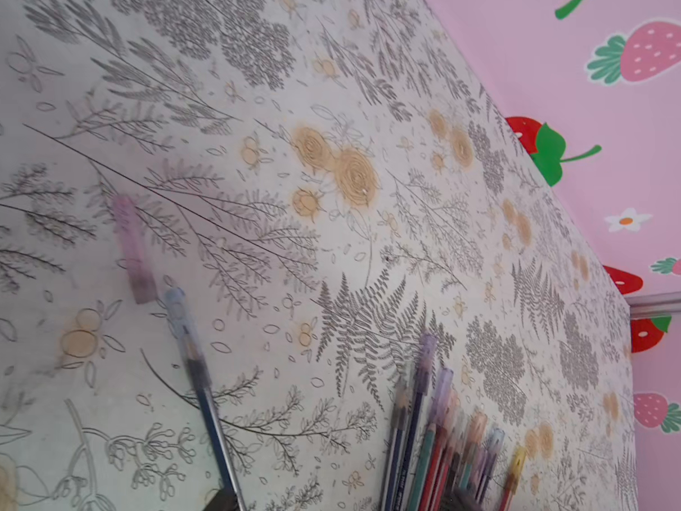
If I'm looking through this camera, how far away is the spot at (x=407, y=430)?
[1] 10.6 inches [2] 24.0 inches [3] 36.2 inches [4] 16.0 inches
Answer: 1
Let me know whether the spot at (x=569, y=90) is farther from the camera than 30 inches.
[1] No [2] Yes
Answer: 1
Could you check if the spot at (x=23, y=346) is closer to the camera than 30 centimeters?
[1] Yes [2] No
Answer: 1
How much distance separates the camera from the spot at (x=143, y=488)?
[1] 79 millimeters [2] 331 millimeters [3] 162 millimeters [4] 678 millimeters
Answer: 3
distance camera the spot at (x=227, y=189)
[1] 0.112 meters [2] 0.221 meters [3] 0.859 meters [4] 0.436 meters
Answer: 2
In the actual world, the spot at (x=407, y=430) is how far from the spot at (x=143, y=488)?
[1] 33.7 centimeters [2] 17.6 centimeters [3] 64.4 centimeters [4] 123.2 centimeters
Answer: 2
